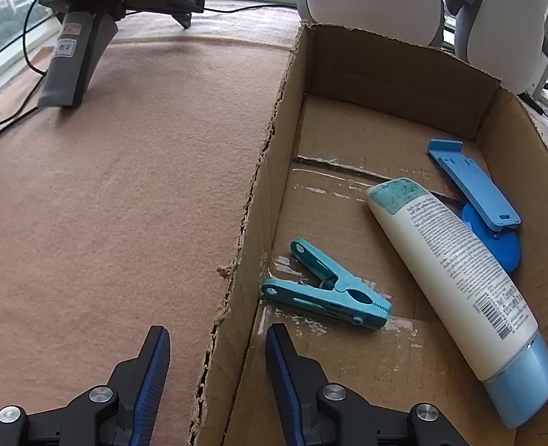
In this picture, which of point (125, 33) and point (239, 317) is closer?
point (239, 317)

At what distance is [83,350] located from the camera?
0.12 m

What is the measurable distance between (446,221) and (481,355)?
68mm

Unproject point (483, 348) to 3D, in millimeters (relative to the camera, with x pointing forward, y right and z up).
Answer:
(114, 99, -52)

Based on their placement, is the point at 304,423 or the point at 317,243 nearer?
the point at 304,423

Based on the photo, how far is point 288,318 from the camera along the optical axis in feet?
0.45

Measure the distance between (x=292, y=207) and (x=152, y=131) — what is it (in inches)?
4.77

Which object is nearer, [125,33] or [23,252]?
[23,252]

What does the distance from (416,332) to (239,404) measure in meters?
0.09

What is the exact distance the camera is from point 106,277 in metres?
0.14

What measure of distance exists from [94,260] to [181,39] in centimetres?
30.2

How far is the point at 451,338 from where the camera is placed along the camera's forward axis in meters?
0.14

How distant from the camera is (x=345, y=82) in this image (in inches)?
9.03

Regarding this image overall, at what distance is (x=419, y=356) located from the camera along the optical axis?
0.424ft

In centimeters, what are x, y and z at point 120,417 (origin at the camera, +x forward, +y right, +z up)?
(6.3, -3.8, -5.0)

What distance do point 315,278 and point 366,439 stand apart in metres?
0.09

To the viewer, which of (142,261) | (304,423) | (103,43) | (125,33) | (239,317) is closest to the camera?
(304,423)

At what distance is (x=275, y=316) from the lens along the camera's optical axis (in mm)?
136

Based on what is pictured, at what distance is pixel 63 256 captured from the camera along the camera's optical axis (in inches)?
5.85

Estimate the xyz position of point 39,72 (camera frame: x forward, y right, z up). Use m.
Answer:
(0.287, -0.282, 0.206)

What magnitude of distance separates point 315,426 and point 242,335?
0.06m

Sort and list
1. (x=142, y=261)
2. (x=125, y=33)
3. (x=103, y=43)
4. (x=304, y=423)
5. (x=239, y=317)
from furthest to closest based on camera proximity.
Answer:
(x=125, y=33) → (x=103, y=43) → (x=142, y=261) → (x=239, y=317) → (x=304, y=423)

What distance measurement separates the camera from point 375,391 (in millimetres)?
119
